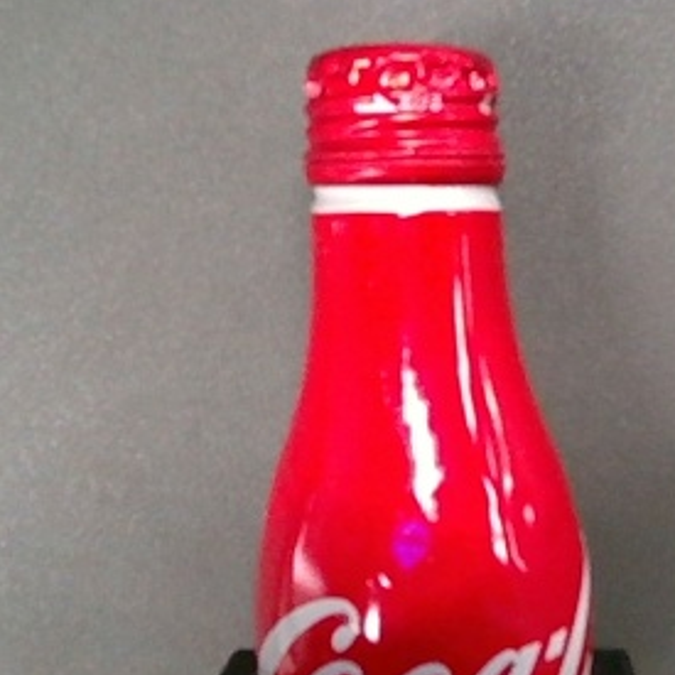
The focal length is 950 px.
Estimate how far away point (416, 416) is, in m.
0.128
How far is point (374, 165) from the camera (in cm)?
12.7
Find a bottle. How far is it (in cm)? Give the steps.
Position in the image: (425, 590)
Edge pixels: (271, 501), (570, 501)
Apparent size = 570 - 271 = 299 px
Real size ≈ 4.3 cm
Depth = focal length × real size / apparent size = 950 × 4.3 / 299 = 13.7 cm
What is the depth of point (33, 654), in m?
0.175
